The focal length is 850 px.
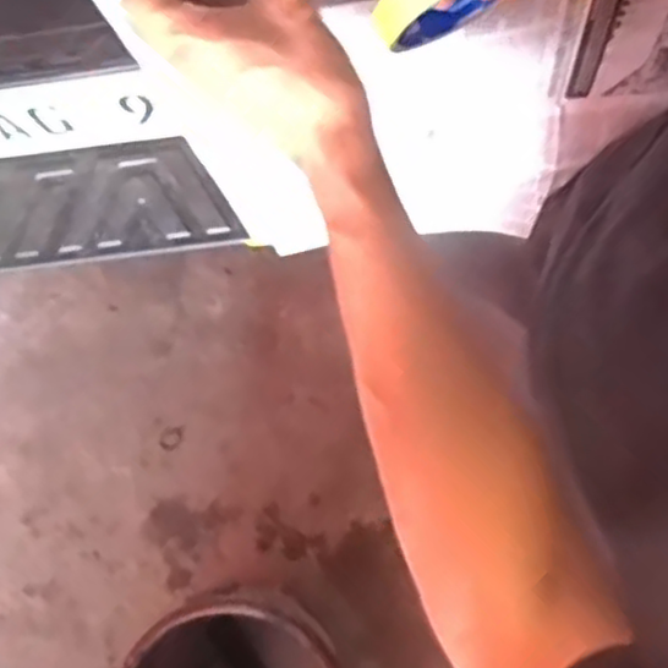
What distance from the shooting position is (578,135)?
696 mm

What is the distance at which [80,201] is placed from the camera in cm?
88.8

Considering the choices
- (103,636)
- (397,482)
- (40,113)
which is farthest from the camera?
(103,636)

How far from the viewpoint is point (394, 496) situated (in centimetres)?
39.3

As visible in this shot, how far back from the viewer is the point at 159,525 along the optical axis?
4.457 ft

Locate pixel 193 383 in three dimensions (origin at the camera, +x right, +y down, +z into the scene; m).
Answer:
(-0.231, 0.081, 1.392)

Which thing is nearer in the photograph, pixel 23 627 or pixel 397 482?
pixel 397 482

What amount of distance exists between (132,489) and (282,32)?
1090 millimetres

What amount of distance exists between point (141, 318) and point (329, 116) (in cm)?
103.8

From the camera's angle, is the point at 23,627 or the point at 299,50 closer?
the point at 299,50

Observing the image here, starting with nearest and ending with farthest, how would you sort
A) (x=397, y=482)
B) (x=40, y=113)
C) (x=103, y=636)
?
(x=397, y=482) → (x=40, y=113) → (x=103, y=636)

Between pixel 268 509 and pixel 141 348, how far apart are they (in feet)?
1.095

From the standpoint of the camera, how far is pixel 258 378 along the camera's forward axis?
1400 mm

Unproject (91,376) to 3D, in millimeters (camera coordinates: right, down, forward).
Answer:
(-403, 69, 1395)

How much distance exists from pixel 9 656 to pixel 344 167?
121.4 centimetres

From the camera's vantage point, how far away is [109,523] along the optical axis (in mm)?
1389

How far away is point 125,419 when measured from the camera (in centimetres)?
139.6

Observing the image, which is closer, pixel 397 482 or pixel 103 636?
pixel 397 482

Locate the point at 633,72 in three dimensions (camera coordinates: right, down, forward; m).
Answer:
(0.220, -0.193, 0.628)

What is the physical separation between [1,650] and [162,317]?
0.579 metres

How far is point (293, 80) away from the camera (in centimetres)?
40.4

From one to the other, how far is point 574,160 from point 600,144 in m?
0.026

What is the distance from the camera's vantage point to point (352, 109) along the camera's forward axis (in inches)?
16.33
